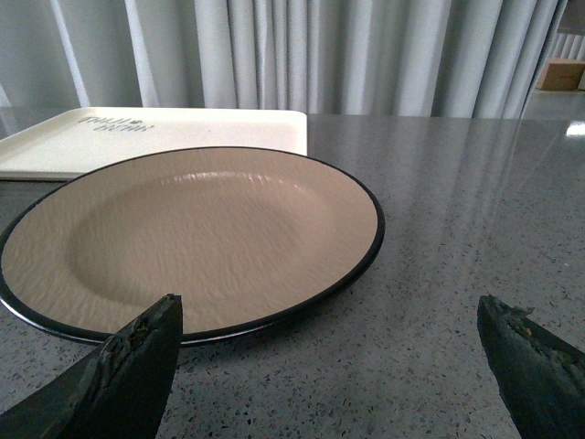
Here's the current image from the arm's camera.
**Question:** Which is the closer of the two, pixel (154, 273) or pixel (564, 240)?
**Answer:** pixel (154, 273)

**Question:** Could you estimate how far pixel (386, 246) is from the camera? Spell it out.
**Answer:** two hundred eighty-four millimetres

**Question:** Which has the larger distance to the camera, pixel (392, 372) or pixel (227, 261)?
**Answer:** pixel (227, 261)

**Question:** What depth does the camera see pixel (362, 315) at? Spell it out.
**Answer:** two hundred nineteen millimetres

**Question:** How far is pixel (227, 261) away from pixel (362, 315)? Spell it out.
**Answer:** ninety-two millimetres

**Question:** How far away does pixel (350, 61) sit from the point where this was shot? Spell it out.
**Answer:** six hundred seventeen millimetres

